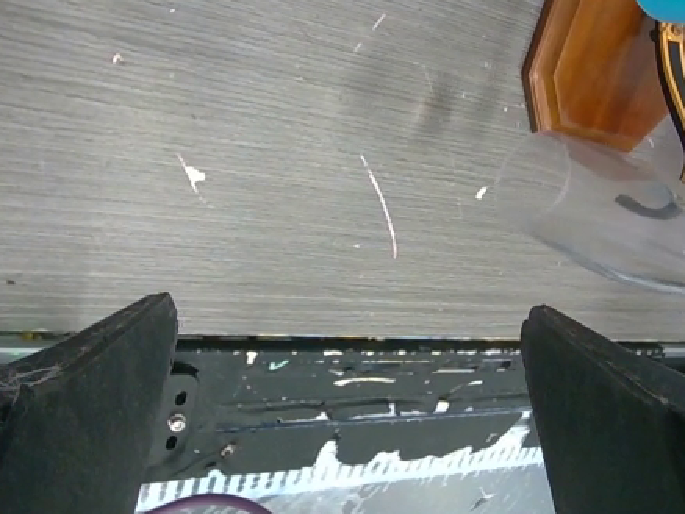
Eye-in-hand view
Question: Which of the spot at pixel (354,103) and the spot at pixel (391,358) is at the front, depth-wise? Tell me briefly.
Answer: The spot at pixel (354,103), by the look of it.

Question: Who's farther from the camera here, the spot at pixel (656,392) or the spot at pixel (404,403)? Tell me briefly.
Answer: The spot at pixel (404,403) is farther.

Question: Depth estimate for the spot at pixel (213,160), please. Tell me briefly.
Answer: It's about 32.4 cm away.

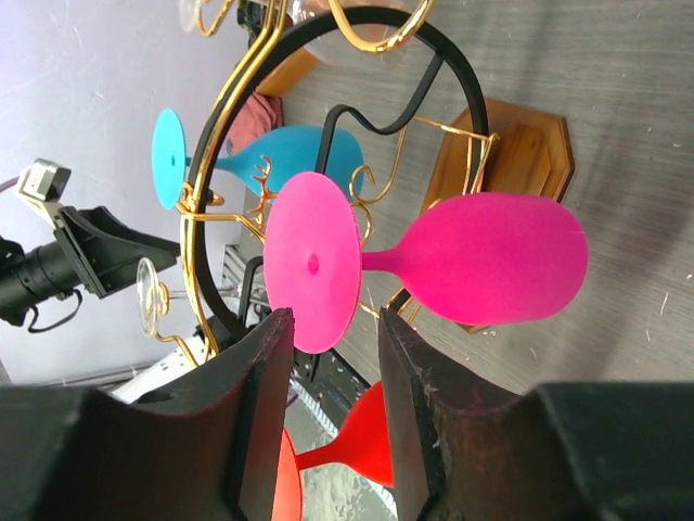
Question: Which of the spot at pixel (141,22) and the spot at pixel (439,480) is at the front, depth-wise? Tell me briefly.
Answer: The spot at pixel (439,480), by the look of it.

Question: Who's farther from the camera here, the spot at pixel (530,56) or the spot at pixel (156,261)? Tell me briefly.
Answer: The spot at pixel (156,261) is farther.

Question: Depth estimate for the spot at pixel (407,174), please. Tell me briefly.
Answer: It's about 50.0 cm away.

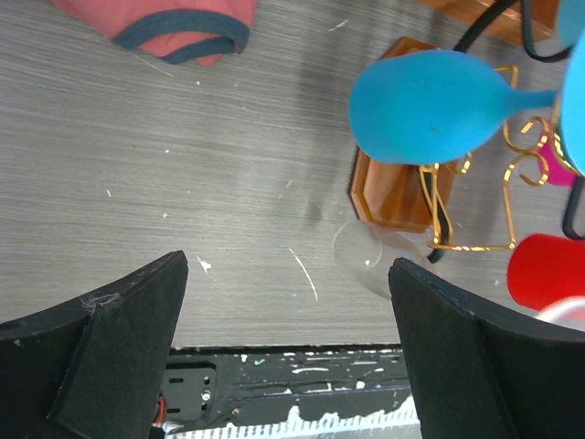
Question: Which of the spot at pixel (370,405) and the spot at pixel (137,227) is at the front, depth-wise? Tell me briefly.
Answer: The spot at pixel (137,227), by the look of it.

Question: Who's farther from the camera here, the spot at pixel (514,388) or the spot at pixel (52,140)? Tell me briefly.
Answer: The spot at pixel (52,140) is farther.

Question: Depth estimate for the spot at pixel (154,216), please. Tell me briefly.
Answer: It's about 36.5 cm away.

